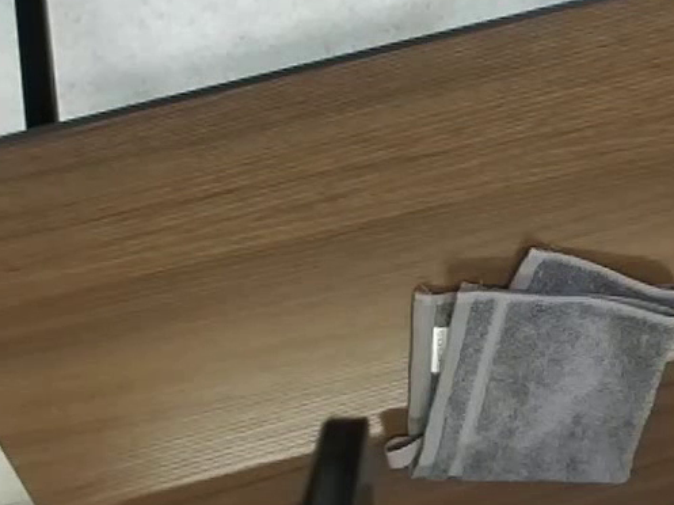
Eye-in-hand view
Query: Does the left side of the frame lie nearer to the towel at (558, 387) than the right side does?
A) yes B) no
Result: B)
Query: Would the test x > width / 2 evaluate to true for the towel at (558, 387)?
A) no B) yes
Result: B)
